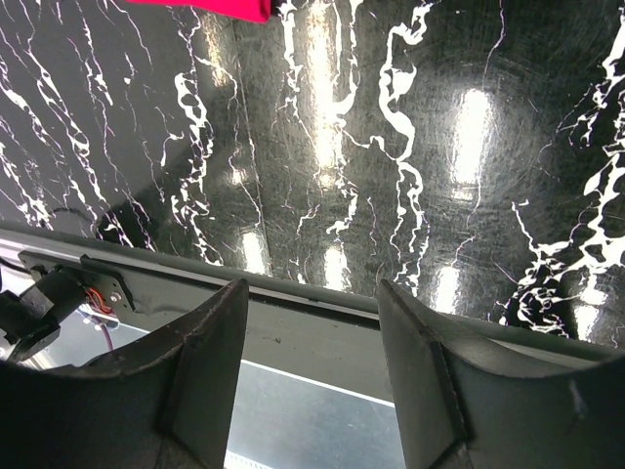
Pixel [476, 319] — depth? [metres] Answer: 0.340 metres
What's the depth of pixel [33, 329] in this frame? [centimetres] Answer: 46.5 centimetres
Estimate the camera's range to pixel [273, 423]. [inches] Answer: 23.6 inches
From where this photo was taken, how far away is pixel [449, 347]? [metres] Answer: 0.083 metres
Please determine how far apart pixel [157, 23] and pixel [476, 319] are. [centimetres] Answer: 35.6 centimetres
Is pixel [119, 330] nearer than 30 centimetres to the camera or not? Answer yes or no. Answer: no
